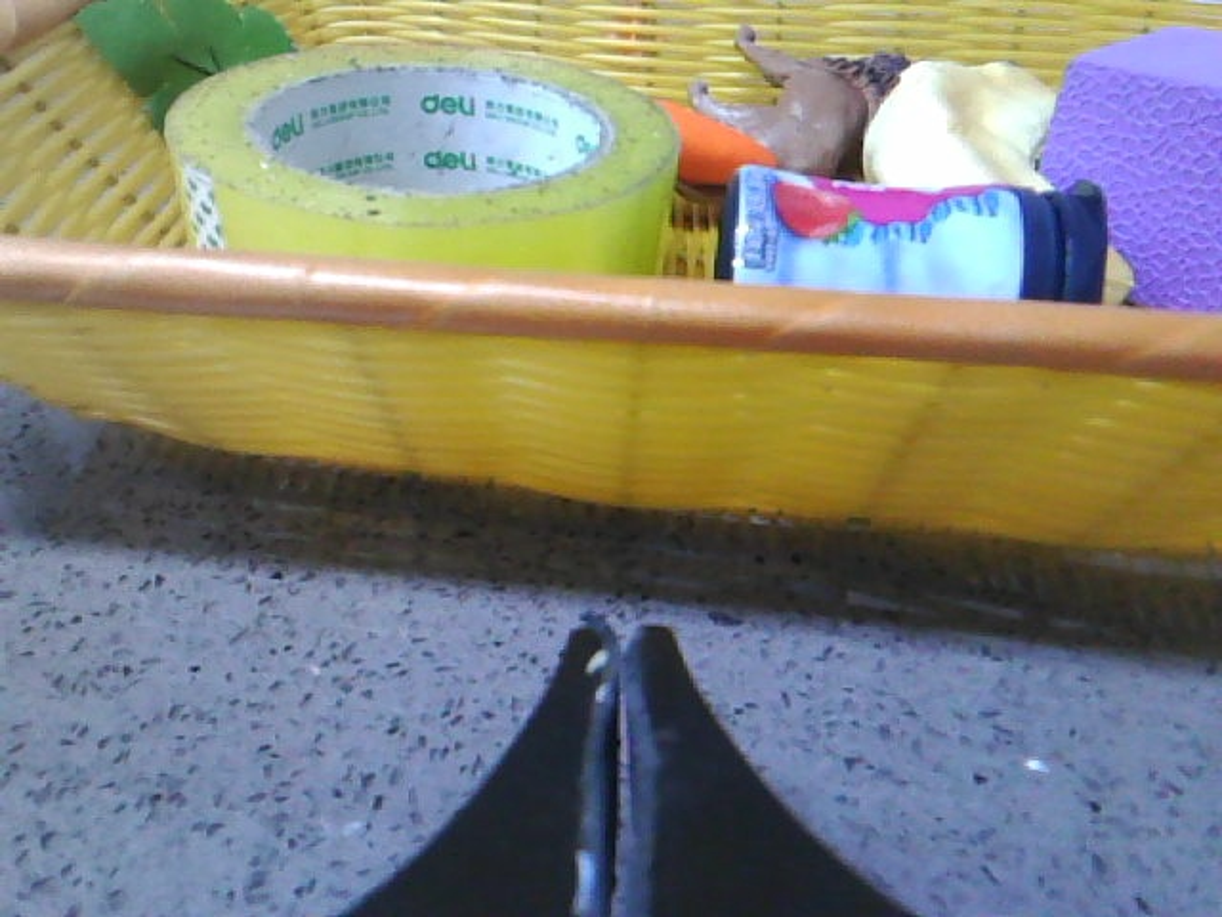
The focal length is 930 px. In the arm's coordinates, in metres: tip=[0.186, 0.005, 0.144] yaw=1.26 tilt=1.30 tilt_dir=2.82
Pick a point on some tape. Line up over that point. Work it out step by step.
Tape: pixel (430, 161)
Going straight down, the gripper lands at: (616, 858)
Offset right in the picture ≈ -0.048 m
Offset up in the picture ≈ 0.177 m
Picture right, in the arm's axes = (cos(yaw), sin(yaw)) = (cos(1.26), sin(1.26)) = (0.306, 0.952)
Picture up, in the arm's axes = (-sin(yaw), cos(yaw)) = (-0.952, 0.306)
Move = offset right · picture right + offset up · picture up = -0.048 · (0.306, 0.952) + 0.177 · (-0.952, 0.306) = (-0.183, 0.008) m
Goal = tip + move = (0.186, 0.005) + (-0.183, 0.008) = (0.003, 0.013) m
Distance to move = √((-0.183)² + 0.008²) = 0.183 m
Already lined up (within 0.02 m)? 0.183 ≥ 0.02, so no
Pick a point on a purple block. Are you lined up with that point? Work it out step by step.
Purple block: pixel (1146, 161)
Going straight down, the gripper lands at: (616, 858)
Offset right in the picture ≈ 0.140 m
Offset up in the picture ≈ 0.163 m
Picture right, in the arm's axes = (cos(yaw), sin(yaw)) = (cos(1.26), sin(1.26)) = (0.306, 0.952)
Picture up, in the arm's axes = (-sin(yaw), cos(yaw)) = (-0.952, 0.306)
Move = offset right · picture right + offset up · picture up = 0.140 · (0.306, 0.952) + 0.163 · (-0.952, 0.306) = (-0.112, 0.183) m
Goal = tip + move = (0.186, 0.005) + (-0.112, 0.183) = (0.074, 0.188) m
Distance to move = √((-0.112)² + 0.183²) = 0.215 m
Lined up (within 0.02 m)? 0.215 ≥ 0.02, so no
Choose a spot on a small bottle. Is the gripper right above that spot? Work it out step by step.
Small bottle: pixel (907, 234)
Going straight down, the gripper lands at: (616, 858)
Offset right in the picture ≈ 0.063 m
Offset up in the picture ≈ 0.109 m
Picture right, in the arm's axes = (cos(yaw), sin(yaw)) = (cos(1.26), sin(1.26)) = (0.306, 0.952)
Picture up, in the arm's axes = (-sin(yaw), cos(yaw)) = (-0.952, 0.306)
Move = offset right · picture right + offset up · picture up = 0.063 · (0.306, 0.952) + 0.109 · (-0.952, 0.306) = (-0.084, 0.093) m
Goal = tip + move = (0.186, 0.005) + (-0.084, 0.093) = (0.102, 0.098) m
Distance to move = √((-0.084)² + 0.093²) = 0.125 m
Lined up (within 0.02 m)? 0.125 ≥ 0.02, so no
